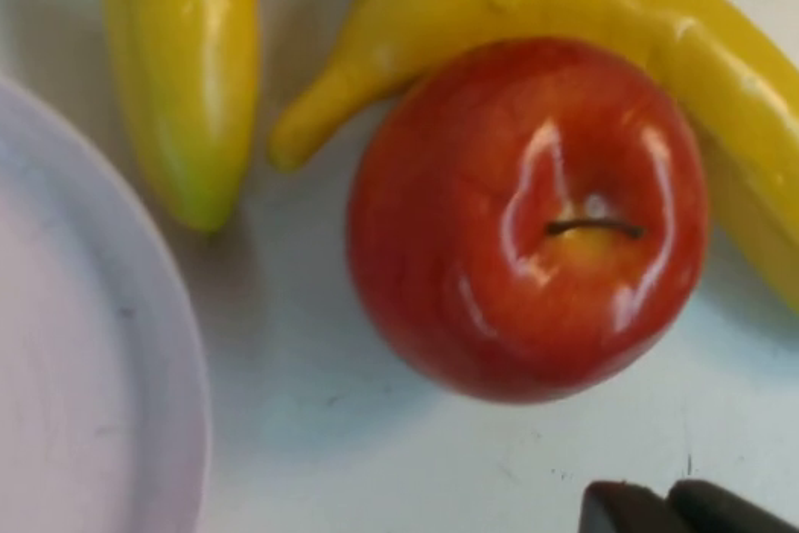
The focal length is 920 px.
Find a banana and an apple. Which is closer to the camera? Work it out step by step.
Banana: at (184, 54), depth ≈ 20.6 cm
Apple: at (530, 198), depth ≈ 18.0 cm
Depths: 18.0 < 20.6
Closer to the camera: apple
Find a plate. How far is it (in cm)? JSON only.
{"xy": [19, 419], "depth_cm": 23.6}
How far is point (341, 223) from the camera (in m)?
0.249
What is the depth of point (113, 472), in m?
0.241
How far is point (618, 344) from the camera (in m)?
0.189
